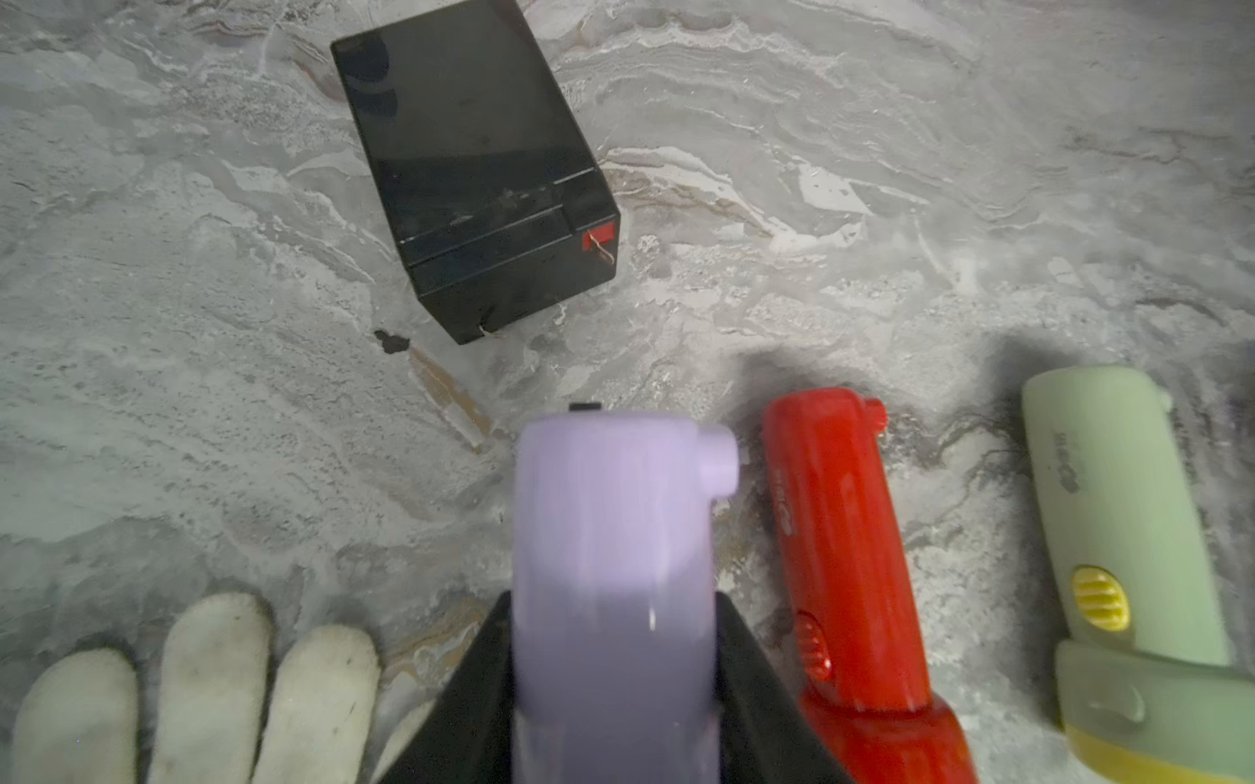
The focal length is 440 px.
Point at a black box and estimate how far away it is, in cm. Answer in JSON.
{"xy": [475, 171], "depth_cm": 15.0}
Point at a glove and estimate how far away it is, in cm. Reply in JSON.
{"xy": [204, 677], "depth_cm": 14.3}
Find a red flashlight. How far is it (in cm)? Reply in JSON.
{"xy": [841, 543], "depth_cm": 14.0}
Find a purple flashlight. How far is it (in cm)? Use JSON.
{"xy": [612, 507], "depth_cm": 8.0}
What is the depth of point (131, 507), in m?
0.16
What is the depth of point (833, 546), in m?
0.14
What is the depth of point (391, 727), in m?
0.14
